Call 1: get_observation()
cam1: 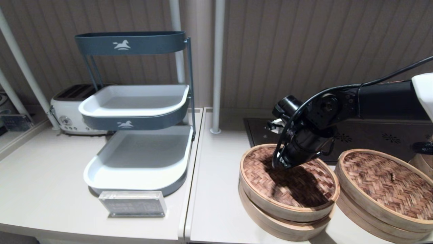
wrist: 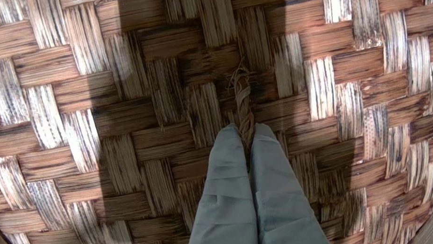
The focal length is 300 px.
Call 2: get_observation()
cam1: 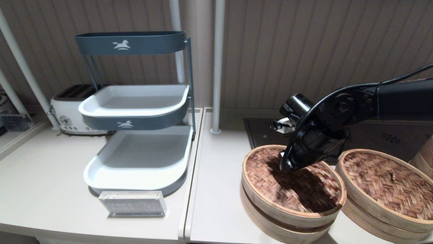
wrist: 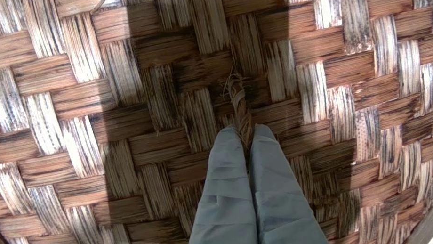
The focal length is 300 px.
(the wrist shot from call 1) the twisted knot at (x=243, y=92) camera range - 5 inches
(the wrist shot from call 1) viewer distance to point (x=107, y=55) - 5 inches
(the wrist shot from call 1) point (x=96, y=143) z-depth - 5 inches
